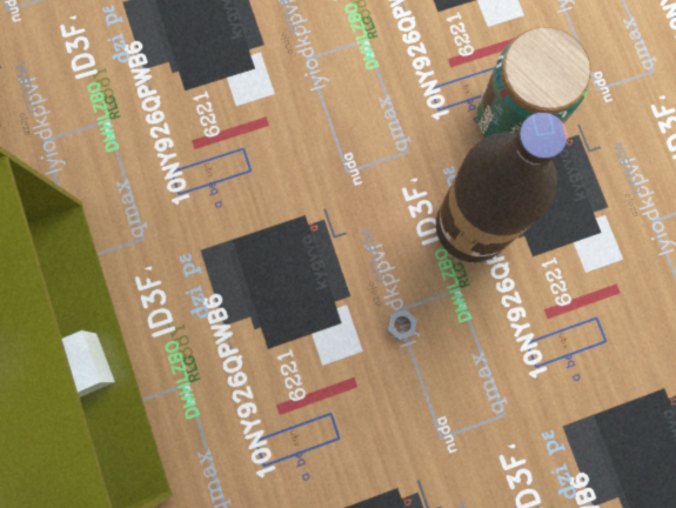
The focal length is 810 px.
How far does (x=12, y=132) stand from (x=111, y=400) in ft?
0.938

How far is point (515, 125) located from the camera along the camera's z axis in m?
0.734

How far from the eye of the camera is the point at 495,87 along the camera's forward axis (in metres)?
0.718

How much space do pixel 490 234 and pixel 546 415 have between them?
22.4 cm

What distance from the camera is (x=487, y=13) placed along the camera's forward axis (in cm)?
84.2

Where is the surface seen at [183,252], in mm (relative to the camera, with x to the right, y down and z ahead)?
(-150, -2, 807)

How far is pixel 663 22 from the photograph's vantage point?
83.8 centimetres

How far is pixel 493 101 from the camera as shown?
2.424 feet

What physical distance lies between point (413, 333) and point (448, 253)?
89 mm

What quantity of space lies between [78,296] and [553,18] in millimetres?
558

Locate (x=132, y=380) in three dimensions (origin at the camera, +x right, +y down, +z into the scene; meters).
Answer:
(-0.192, 0.118, 0.783)

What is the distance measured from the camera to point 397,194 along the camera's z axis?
81.3 centimetres

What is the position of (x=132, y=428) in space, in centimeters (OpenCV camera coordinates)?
(-19.0, 16.2, 77.6)

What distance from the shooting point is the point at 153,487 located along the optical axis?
0.768 m

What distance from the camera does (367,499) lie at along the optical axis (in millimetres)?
769

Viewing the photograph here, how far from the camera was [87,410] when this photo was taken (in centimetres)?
77.9
